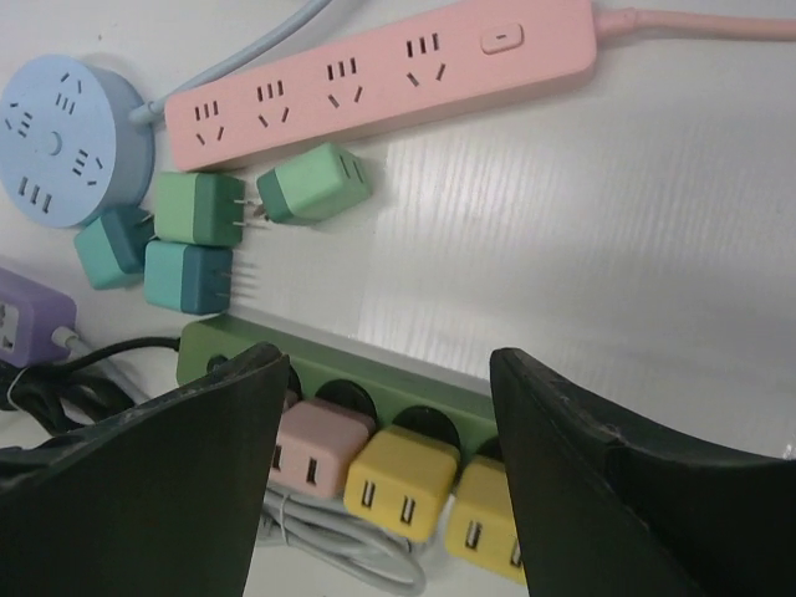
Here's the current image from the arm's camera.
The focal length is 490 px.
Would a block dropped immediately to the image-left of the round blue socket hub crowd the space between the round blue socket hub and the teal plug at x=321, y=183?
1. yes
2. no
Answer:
2
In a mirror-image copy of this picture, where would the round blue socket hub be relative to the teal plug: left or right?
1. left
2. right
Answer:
2
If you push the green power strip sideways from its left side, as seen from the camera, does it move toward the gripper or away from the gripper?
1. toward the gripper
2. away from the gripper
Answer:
1
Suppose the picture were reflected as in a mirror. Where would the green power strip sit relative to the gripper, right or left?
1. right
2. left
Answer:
1
